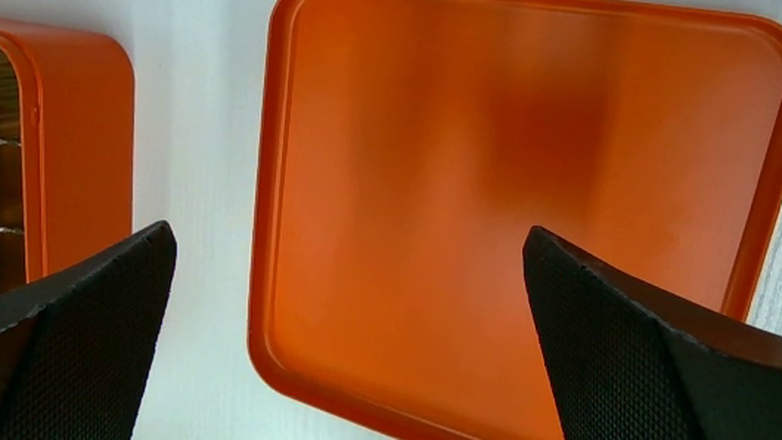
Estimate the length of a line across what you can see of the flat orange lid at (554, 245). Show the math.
True size ≈ 19.3 cm
Endpoints: (255, 214), (761, 268)
Apparent size = √((761 - 255)² + (268 - 214)²) = 509 px
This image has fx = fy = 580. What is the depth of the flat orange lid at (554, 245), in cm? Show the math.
Distance = focal length × true size / apparent size = 580 × 19.3 / 509 = 22.0 cm
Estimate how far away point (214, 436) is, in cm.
30.2
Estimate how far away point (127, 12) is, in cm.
27.0
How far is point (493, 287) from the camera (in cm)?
22.6
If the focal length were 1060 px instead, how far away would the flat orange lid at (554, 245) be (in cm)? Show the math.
Distance = focal length × true size / apparent size = 1060 × 19.3 / 509 = 40.2 cm
